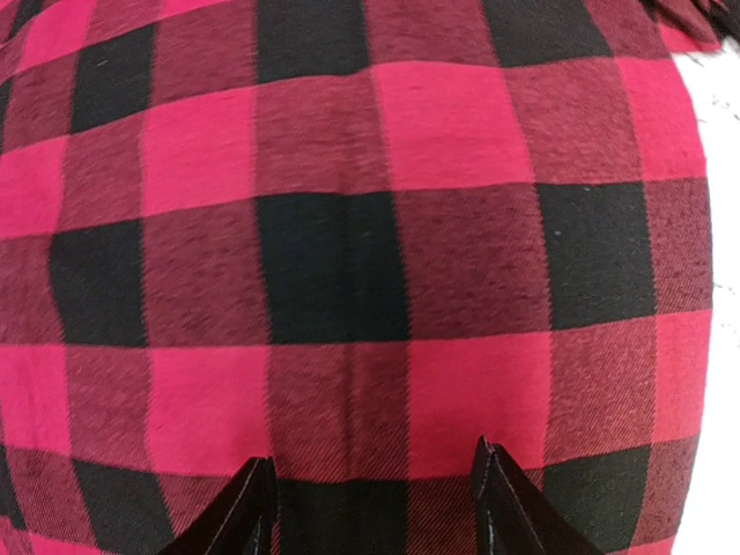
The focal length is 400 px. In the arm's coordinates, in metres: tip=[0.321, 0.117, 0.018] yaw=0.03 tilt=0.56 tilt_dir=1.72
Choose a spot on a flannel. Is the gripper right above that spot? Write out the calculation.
Flannel: at (345, 239)
Spot straight below the gripper: (365, 471)
Error right in the picture ~ -0.005 m
Error up in the picture ~ 0.061 m
Picture right, in the arm's axes = (cos(yaw), sin(yaw)) = (cos(0.03), sin(0.03)) = (1.000, 0.030)
Picture up, in the arm's axes = (-sin(yaw), cos(yaw)) = (-0.030, 1.000)
Move = error right * picture right + error up * picture up = -0.005 * (1.000, 0.030) + 0.061 * (-0.030, 1.000) = (-0.007, 0.061) m
Goal = tip + move = (0.321, 0.117) + (-0.007, 0.061) = (0.314, 0.178) m
Length of the move = sqrt((-0.007)**2 + 0.061**2) = 0.061 m
Lined up (within 0.02 m)? 0.061 >= 0.02, so no
